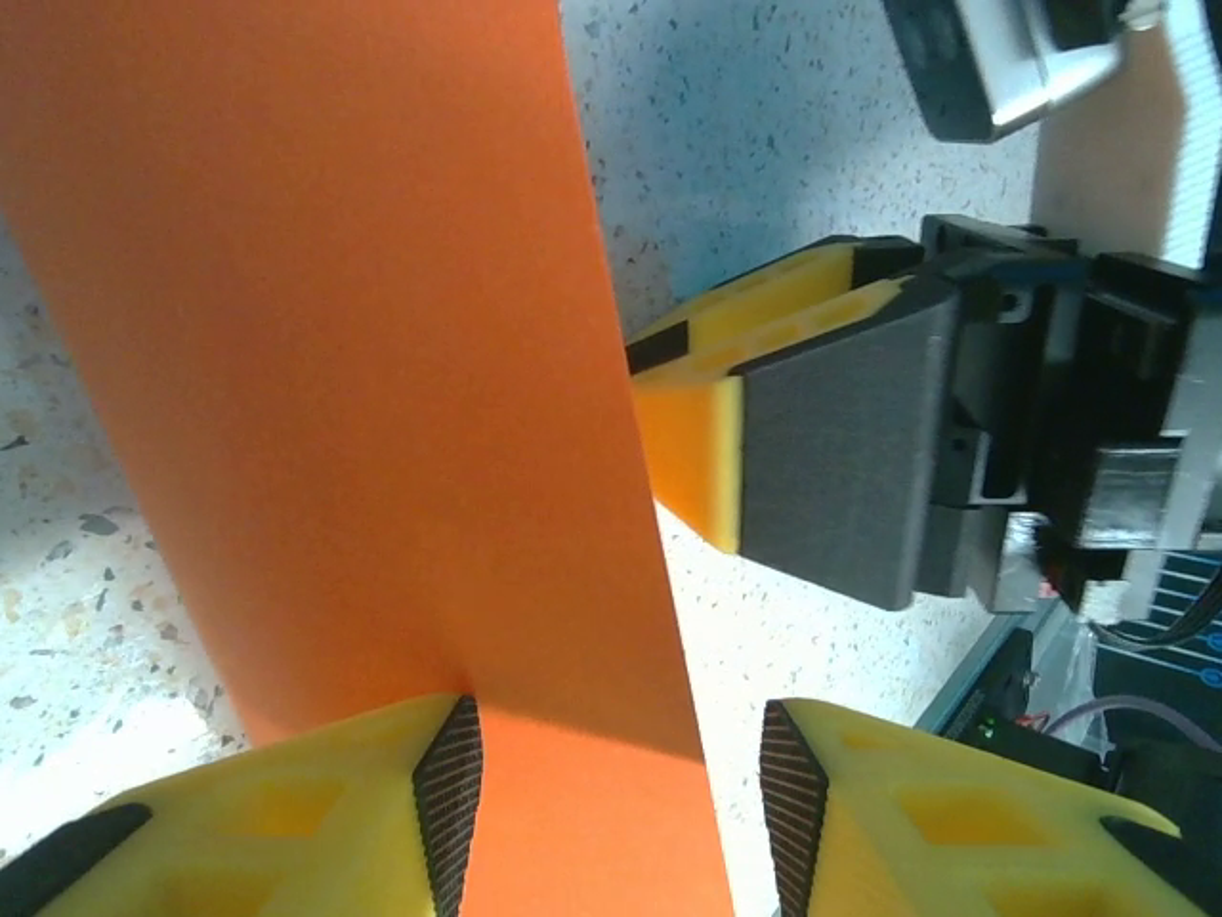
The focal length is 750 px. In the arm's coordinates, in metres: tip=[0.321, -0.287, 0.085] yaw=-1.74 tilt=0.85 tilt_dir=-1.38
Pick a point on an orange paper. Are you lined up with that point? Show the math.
Orange paper: at (344, 383)
Going straight down, the gripper lands at: (606, 722)
Error right in the image ≈ -0.023 m
Error up in the image ≈ 0.044 m
Image right, in the arm's axes = (cos(yaw), sin(yaw)) = (cos(-1.74), sin(-1.74)) = (-0.168, -0.986)
Image up, in the arm's axes = (-sin(yaw), cos(yaw)) = (0.986, -0.168)
Move = error right × image right + error up × image up = -0.023 × (-0.168, -0.986) + 0.044 × (0.986, -0.168) = (0.047, 0.015) m
Goal = tip + move = (0.321, -0.287) + (0.047, 0.015) = (0.368, -0.272) m
Length of the move = √(0.047² + 0.015²) = 0.049 m
Lined up (within 0.02 m)? 0.049 ≥ 0.02, so no
